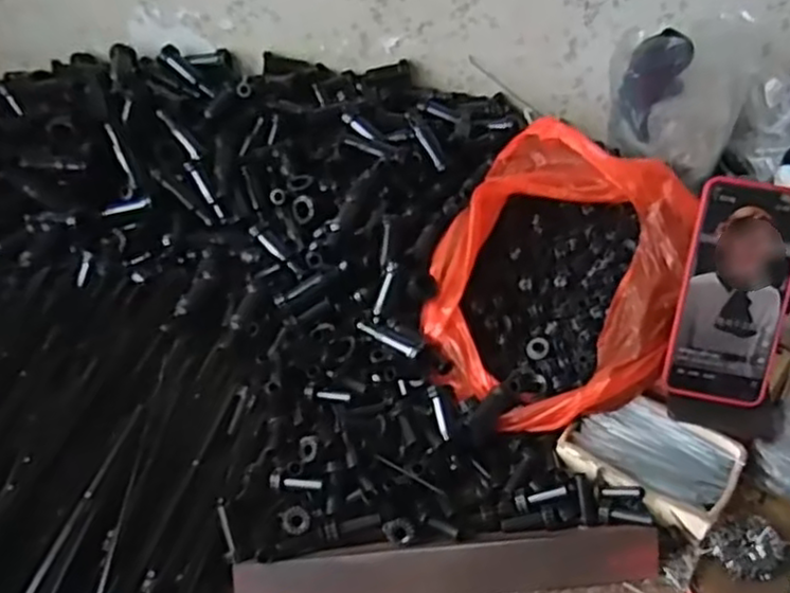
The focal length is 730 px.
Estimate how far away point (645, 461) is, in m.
0.55
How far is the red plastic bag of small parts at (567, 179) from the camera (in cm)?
60.0
